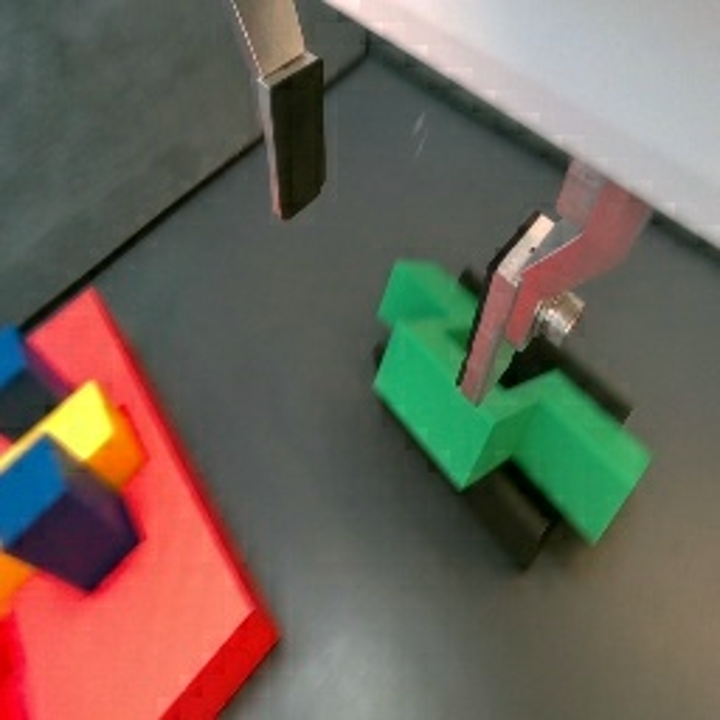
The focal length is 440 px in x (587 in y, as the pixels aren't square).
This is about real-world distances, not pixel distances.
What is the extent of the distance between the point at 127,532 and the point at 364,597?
5.16 inches

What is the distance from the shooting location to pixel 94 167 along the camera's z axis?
0.41 metres

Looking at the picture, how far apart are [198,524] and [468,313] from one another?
180 mm

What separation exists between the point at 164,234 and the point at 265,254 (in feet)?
0.38

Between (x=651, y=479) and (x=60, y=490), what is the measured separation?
311 mm

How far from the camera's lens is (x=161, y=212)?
43.2 centimetres

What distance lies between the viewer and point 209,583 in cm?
21.7

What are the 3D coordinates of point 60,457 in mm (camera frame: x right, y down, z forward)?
(-134, 32, 201)

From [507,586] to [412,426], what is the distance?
96 mm

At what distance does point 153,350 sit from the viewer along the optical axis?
364 mm

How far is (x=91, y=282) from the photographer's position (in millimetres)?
416

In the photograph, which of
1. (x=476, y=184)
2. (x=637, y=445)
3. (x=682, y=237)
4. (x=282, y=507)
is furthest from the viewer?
(x=476, y=184)

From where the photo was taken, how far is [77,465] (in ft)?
0.70

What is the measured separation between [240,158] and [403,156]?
0.566ft

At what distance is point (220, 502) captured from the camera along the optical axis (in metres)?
0.29

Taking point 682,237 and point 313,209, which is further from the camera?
point 313,209

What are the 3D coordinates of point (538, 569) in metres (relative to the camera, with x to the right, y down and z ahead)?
(0.105, 0.087, 0.247)

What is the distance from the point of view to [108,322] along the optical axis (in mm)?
311

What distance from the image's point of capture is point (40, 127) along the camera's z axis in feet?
1.28

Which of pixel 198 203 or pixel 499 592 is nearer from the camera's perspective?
pixel 499 592

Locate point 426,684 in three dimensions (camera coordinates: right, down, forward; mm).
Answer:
(39, 127, 231)

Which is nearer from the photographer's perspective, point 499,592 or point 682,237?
point 499,592

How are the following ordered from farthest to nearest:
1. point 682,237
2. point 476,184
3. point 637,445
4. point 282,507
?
point 476,184, point 682,237, point 282,507, point 637,445
